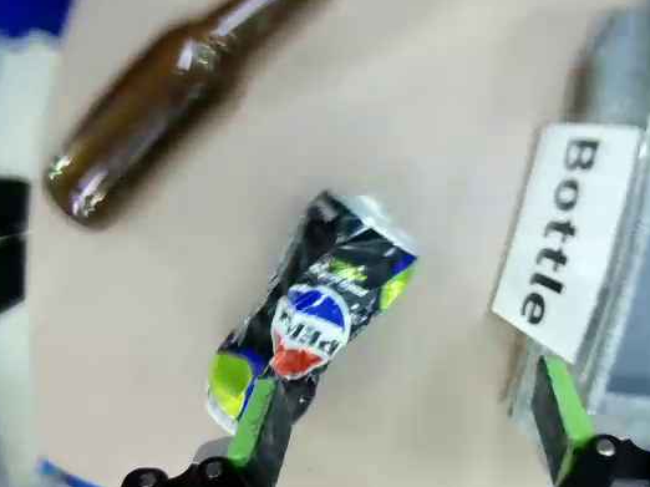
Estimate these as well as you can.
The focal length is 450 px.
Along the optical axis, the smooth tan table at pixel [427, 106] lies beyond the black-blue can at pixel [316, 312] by 0.061 meters.
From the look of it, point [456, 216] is 0.249 meters from the camera.
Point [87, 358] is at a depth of 0.260 meters.
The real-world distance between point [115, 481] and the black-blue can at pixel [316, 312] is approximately 0.228 meters.
